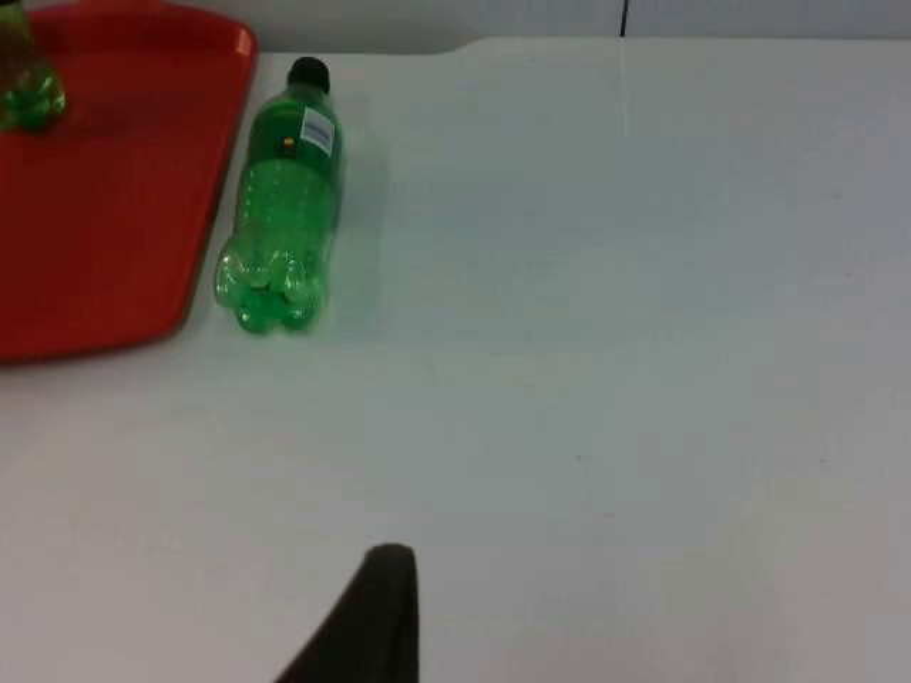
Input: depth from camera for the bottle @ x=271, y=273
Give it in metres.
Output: about 0.487 metres
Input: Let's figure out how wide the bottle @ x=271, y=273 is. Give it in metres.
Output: about 0.059 metres
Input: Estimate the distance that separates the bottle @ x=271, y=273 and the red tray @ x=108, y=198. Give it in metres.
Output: about 0.183 metres
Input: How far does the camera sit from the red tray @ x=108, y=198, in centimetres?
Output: about 59.6 centimetres
